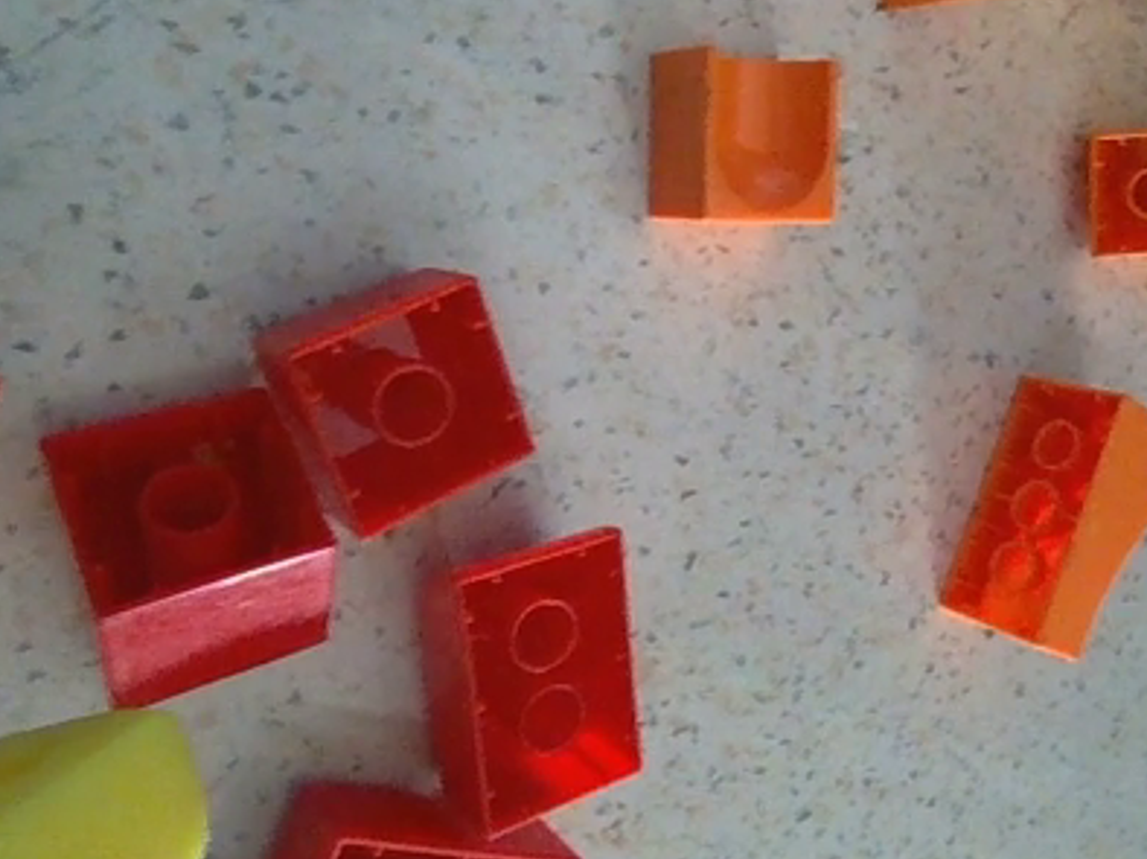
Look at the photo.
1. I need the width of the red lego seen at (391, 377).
3cm
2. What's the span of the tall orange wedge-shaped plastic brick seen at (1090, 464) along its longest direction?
6cm
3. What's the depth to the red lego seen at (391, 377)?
17cm
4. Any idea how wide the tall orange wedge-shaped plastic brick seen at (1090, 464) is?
4cm
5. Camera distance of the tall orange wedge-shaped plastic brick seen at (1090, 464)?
27cm
